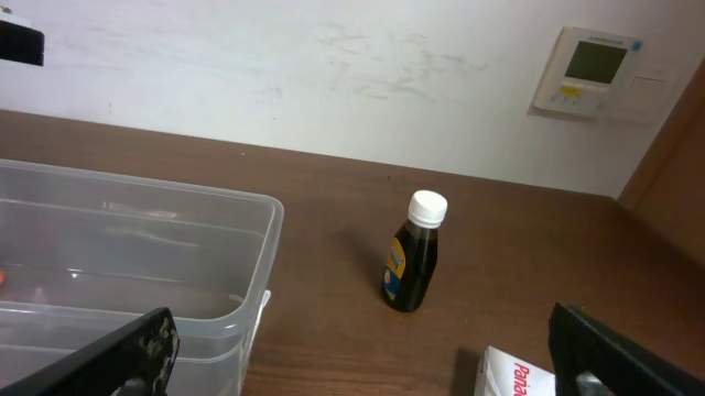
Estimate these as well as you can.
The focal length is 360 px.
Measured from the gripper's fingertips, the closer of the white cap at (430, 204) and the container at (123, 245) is the white cap.
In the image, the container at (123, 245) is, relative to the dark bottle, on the left.
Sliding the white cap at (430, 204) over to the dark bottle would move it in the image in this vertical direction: down.
